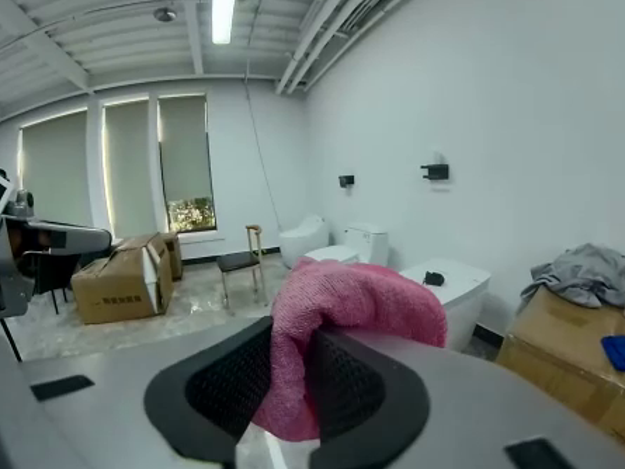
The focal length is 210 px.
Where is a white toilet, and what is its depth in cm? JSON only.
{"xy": [312, 235], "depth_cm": 256.0}
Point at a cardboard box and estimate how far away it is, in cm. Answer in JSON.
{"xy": [128, 284], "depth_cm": 147.0}
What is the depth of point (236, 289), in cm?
213.7
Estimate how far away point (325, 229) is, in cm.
269.4
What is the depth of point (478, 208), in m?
1.01
